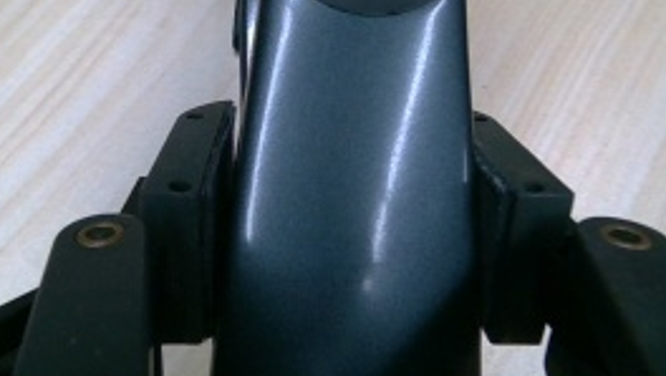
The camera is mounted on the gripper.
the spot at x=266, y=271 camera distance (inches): 3.3
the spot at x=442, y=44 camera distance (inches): 3.5
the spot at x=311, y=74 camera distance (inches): 3.5
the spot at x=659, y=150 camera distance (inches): 6.9
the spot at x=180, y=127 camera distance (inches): 3.7
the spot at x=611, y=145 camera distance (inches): 6.9
